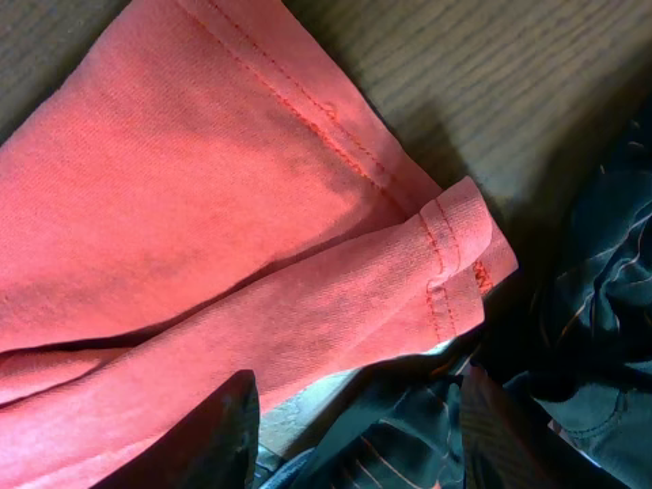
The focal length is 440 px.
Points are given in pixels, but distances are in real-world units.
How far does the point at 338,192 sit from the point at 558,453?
0.334 feet

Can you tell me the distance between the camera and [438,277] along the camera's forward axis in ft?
0.466

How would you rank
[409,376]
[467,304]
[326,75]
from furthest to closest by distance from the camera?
[409,376] > [467,304] > [326,75]

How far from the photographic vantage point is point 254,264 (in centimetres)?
15.5

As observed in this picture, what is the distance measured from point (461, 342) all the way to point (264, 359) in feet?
0.274

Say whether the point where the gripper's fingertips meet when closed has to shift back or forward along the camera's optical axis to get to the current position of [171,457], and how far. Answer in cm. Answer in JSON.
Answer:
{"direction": "back", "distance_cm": 3.3}

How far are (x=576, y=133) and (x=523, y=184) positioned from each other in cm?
2.5

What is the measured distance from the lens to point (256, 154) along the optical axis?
13.9cm

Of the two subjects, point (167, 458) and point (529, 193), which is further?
point (529, 193)

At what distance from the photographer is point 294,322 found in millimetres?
150

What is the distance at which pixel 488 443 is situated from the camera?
0.245 feet

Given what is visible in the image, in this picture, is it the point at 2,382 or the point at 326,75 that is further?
the point at 2,382

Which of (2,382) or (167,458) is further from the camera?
(2,382)

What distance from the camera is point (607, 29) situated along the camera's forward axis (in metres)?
0.137

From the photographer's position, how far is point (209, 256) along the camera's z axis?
154mm

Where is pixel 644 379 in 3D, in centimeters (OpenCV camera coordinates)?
(10.4, 4.4, 13.6)

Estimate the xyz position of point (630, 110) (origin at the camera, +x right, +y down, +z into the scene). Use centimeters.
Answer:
(10.9, -4.8, 14.8)

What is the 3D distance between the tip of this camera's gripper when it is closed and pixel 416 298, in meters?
0.063

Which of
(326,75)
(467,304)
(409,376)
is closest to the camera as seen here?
(326,75)

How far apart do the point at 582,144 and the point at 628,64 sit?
0.029 metres

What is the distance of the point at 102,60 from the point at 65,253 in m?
0.063

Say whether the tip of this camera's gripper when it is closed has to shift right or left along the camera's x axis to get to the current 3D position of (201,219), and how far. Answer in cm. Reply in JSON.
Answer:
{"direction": "left", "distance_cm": 4.7}

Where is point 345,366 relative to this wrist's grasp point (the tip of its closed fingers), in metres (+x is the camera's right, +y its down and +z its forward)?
(0.001, 0.010, 0.068)

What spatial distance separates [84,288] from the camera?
15.7cm

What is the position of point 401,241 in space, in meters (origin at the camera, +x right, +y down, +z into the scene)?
(0.024, -0.001, 0.136)

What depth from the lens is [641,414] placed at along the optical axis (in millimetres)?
134

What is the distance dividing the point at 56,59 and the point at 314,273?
103mm
